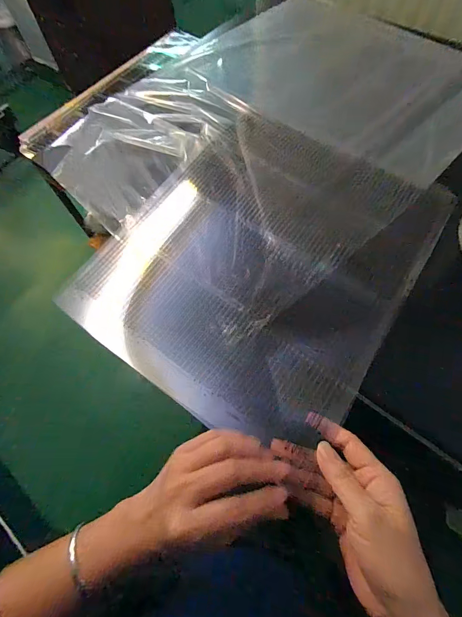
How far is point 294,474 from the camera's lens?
0.28 m

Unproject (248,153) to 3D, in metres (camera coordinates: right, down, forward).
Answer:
(0.027, -0.233, 0.456)

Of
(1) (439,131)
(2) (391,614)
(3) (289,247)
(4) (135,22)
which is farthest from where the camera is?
(4) (135,22)

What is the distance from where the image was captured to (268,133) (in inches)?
18.68

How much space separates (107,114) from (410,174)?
475 millimetres

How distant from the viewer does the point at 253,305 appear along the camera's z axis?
0.37 m

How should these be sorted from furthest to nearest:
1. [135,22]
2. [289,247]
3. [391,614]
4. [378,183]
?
[135,22]
[378,183]
[289,247]
[391,614]

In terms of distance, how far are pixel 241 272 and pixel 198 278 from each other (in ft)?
0.17

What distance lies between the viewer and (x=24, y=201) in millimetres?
1631

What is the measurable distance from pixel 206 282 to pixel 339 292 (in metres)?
0.16

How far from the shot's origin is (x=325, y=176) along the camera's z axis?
44.6 cm

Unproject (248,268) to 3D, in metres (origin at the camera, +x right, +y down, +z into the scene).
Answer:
(0.022, -0.052, 0.386)

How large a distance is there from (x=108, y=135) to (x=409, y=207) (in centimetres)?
45.5

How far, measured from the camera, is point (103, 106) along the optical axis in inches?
19.60

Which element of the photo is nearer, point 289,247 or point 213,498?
point 213,498

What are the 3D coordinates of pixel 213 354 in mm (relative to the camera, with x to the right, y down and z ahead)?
(-19, 50, 347)

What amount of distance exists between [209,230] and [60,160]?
0.28 metres

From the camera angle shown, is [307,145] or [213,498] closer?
[213,498]

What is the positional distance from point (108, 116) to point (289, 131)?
0.29 m

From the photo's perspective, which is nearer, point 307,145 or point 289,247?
point 289,247

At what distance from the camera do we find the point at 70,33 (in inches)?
54.20

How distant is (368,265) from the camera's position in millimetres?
378

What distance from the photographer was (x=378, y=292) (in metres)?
0.36
